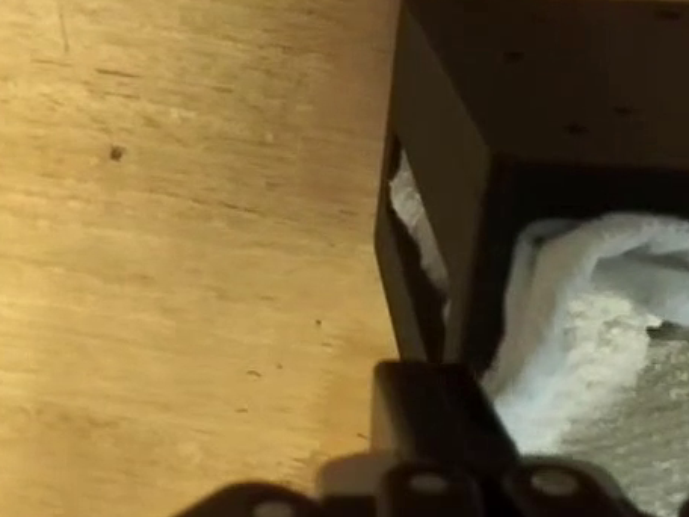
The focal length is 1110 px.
<question>What's the z-distance of the point at <529, 47> from the camera (centimeters)? Answer in JSON.</question>
<answer>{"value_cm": 25.9}</answer>
<question>Checking: how far is the point at <358, 266> from my camera right now (centimeters)? Answer in JSON.</question>
<answer>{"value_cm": 34.7}</answer>
<question>Which is nearer to us in this shot, the point at <251, 452> or the point at <641, 64>? Answer in JSON.</question>
<answer>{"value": "point at <641, 64>"}</answer>
<question>From this vantage point, how far off is the point at <37, 218> (centimeters)? Answer in JSON.</question>
<answer>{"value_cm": 33.2}</answer>
